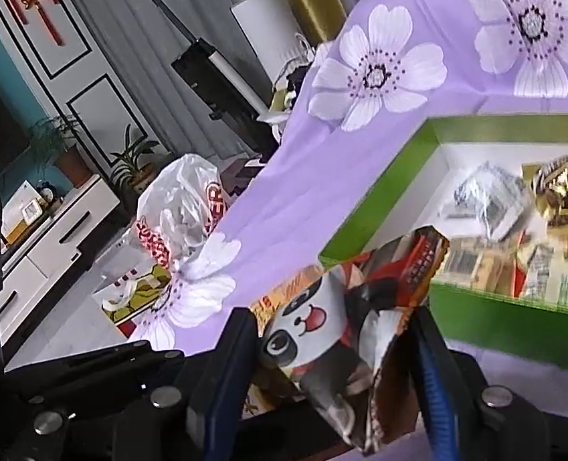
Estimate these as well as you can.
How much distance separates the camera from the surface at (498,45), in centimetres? ~46.6 cm
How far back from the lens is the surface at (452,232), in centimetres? ~35.0 cm
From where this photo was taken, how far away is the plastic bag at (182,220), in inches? ~35.8 in
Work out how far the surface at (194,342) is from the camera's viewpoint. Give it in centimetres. ~42.4 cm
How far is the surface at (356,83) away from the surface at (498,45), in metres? ~0.262 m
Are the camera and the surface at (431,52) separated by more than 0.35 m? yep
